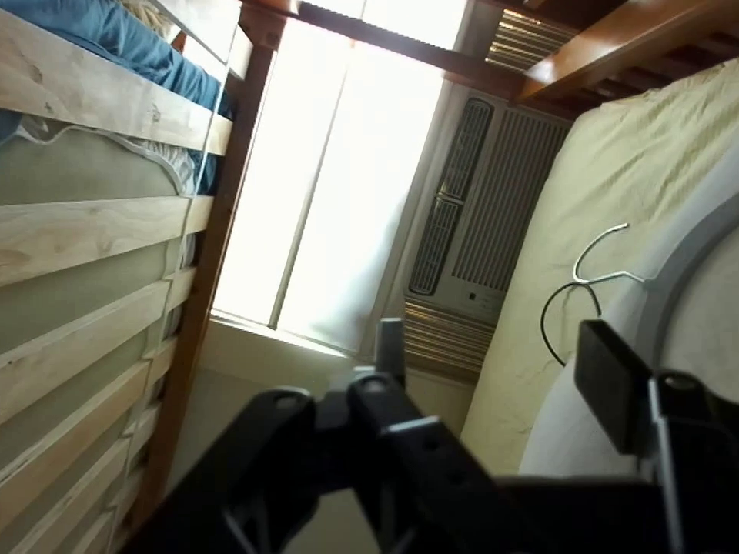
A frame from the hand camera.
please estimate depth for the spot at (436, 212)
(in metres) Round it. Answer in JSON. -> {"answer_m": 1.31}
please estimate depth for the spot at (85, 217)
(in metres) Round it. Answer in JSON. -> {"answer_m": 0.65}
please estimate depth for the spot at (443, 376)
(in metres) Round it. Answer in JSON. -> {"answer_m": 1.37}
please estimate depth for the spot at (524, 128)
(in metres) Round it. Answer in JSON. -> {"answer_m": 1.26}
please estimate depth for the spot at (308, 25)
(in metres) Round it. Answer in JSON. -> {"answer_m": 1.18}
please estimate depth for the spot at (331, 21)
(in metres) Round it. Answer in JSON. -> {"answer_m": 1.12}
